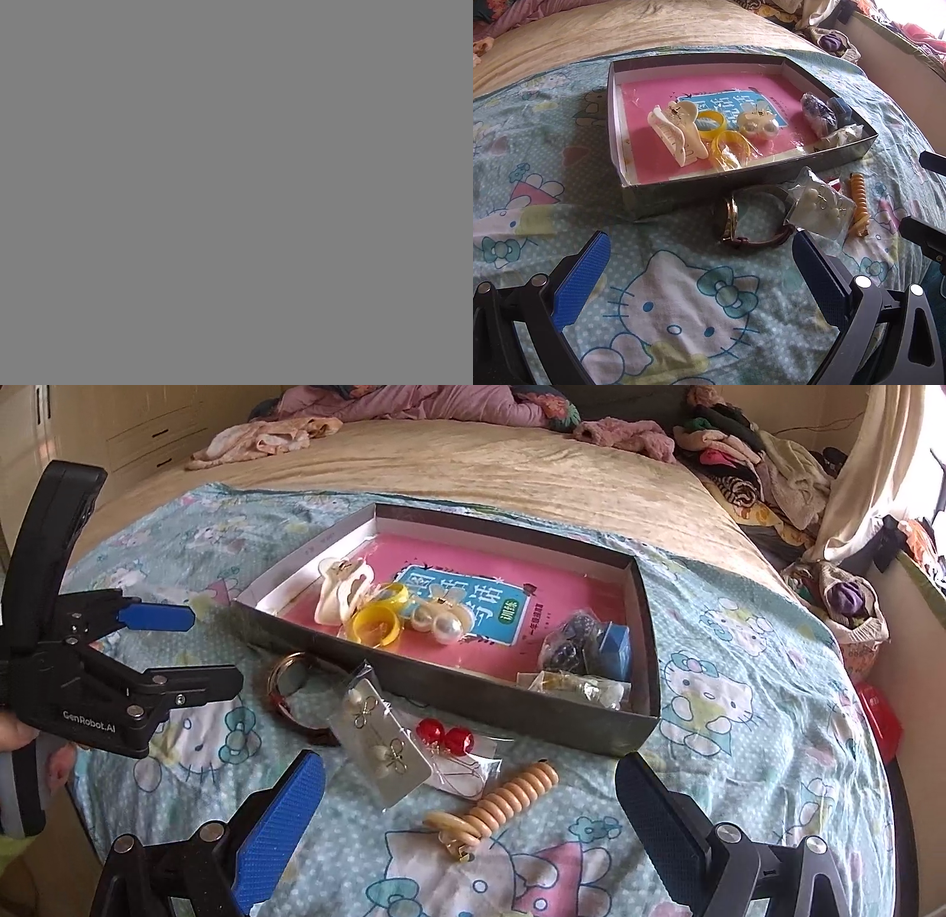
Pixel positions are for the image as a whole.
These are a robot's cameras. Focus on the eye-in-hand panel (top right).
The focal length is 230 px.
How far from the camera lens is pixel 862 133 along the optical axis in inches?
9.05

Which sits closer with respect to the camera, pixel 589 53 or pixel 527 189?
pixel 527 189

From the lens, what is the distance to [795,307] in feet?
0.477

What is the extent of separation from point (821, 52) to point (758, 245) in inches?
28.67

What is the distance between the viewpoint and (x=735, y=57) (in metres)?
0.314

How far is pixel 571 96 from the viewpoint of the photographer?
0.245 metres

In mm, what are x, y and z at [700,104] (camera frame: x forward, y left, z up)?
(263, 11, 108)

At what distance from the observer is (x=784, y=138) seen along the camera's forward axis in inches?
9.61

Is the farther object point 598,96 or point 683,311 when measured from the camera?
point 598,96

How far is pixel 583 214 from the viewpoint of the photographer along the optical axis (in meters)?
0.154

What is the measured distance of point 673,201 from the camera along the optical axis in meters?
0.160

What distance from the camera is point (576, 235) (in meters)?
0.146

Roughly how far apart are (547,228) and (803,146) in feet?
0.879

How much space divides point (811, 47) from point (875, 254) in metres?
0.688

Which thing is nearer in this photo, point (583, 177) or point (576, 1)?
point (583, 177)

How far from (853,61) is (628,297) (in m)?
1.713

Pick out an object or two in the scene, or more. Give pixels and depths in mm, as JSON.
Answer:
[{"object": "watch", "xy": [729, 220], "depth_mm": 154}, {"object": "pearl clip", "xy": [758, 122], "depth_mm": 220}]

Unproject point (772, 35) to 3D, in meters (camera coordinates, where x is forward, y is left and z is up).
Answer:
(0.589, -0.218, 0.509)
